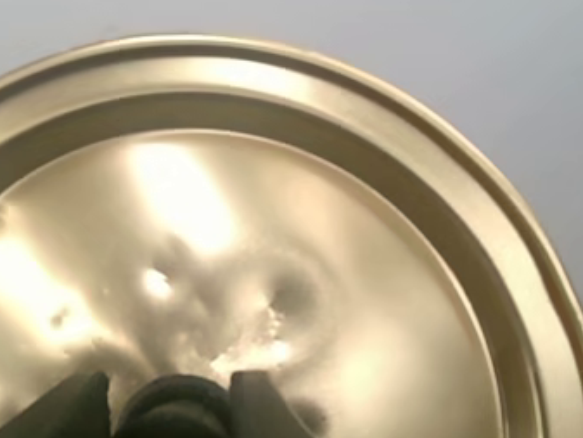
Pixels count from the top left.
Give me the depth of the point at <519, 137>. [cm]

Roughly 53.3 centimeters from the viewpoint.

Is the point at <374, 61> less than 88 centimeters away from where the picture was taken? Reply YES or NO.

YES

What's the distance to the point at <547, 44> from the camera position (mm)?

It's 530 millimeters away.

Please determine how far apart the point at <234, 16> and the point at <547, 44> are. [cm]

roughly 24.5 centimeters

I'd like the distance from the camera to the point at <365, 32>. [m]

Approximately 0.486 meters.

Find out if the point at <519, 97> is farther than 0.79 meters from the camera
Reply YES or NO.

NO

